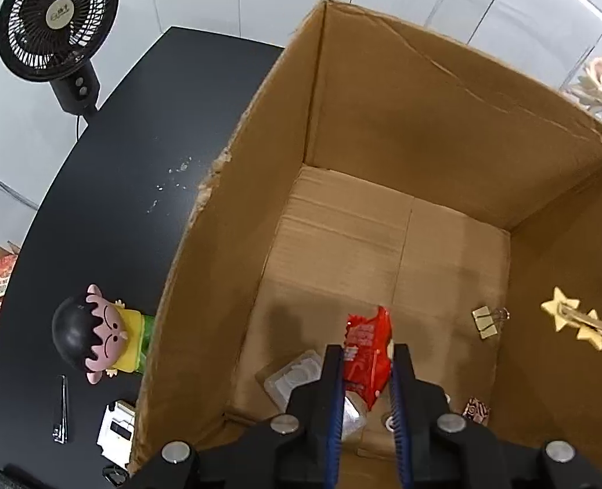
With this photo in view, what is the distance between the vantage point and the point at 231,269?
21.3 cm

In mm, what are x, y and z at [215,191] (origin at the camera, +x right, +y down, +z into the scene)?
(-36, -22, 145)

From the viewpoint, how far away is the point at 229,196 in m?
0.167

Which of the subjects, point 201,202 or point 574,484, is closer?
point 574,484

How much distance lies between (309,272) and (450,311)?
0.478ft

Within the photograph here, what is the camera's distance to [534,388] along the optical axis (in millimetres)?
235

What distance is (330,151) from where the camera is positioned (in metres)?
0.345

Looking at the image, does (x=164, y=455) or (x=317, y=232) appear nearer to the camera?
(x=164, y=455)

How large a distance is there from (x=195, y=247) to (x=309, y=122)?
0.682ft

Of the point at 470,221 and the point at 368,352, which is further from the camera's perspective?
the point at 470,221

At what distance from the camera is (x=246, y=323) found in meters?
0.319

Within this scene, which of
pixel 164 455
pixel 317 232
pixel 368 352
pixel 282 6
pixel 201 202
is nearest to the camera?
pixel 164 455

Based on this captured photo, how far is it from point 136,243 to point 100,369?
0.150m

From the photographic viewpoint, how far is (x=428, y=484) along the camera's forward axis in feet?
0.196

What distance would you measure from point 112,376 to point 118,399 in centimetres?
2.4

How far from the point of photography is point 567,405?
18.8 cm

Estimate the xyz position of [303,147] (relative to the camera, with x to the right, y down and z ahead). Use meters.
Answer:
(0.000, -0.094, 0.342)

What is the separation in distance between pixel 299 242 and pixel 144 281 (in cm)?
16.8

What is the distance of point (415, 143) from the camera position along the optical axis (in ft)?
0.956

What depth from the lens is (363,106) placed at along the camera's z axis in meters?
0.271

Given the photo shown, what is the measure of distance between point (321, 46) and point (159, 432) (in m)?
0.249

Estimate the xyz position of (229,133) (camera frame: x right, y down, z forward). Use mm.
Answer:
(-88, -131, 405)

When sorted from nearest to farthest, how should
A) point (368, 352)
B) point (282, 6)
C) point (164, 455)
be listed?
point (164, 455), point (368, 352), point (282, 6)
